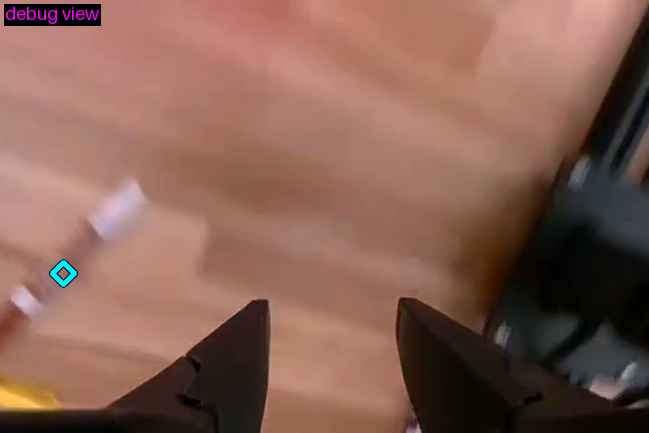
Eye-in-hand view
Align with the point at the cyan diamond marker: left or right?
Left
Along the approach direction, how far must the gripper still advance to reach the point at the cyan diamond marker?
4.6 inches
